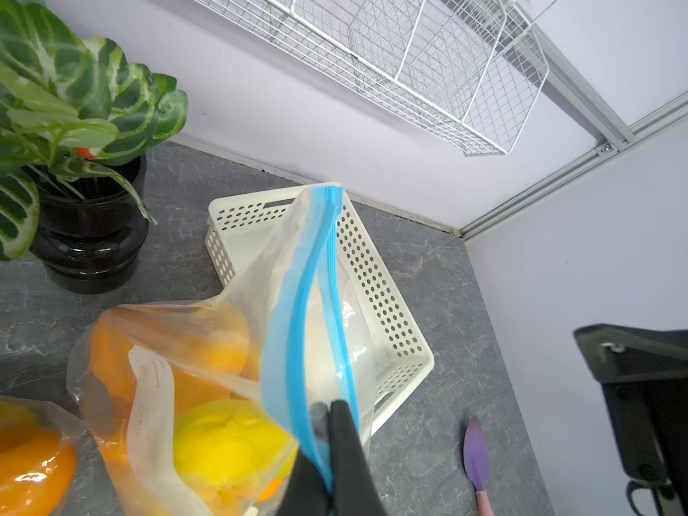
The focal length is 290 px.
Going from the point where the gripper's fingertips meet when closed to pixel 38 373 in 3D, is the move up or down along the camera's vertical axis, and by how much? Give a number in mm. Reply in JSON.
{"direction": "down", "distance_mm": 60}

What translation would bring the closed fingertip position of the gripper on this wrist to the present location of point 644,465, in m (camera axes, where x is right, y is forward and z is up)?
(0.169, 0.075, -0.056)

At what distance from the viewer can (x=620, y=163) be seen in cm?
70.2

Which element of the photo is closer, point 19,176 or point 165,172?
point 19,176

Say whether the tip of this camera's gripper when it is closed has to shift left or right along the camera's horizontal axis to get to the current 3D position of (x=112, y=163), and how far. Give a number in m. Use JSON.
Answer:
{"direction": "left", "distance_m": 0.138}

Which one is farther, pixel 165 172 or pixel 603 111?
pixel 603 111

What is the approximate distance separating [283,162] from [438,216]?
48.7 cm

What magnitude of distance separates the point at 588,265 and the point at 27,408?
962 millimetres

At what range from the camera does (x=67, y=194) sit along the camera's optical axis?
0.209m

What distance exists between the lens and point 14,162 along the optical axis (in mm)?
134

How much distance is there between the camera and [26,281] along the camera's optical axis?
0.954 feet

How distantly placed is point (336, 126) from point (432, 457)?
57.7 centimetres

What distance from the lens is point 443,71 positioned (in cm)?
47.3

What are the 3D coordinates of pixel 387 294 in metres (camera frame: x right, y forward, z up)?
(0.075, 0.524, -0.061)

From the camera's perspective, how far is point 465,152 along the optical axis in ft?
1.503

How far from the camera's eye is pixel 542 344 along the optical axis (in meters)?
0.741

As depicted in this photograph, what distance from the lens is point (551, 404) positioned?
0.702 meters

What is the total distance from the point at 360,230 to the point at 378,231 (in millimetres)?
166

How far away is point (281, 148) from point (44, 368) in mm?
459

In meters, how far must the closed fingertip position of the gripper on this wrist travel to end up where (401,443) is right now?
0.468

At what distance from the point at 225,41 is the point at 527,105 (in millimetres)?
541

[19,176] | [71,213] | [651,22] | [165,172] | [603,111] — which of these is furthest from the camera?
[603,111]

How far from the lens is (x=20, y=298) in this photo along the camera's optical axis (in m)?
0.283

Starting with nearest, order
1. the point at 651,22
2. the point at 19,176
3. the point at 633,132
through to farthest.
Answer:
the point at 19,176 < the point at 651,22 < the point at 633,132

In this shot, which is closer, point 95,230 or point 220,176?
point 95,230

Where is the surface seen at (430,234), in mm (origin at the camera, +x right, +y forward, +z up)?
(234, 818, 61)

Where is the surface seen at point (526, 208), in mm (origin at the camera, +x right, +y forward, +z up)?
(490, 828, 127)
